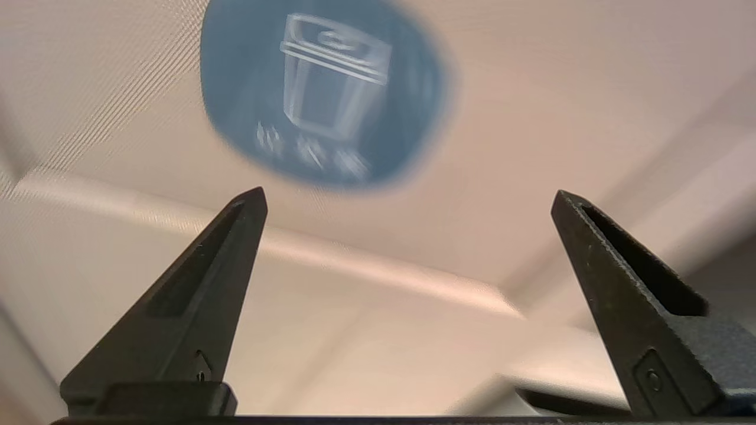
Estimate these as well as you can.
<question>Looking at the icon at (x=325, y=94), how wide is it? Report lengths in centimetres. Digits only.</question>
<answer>4.0</answer>
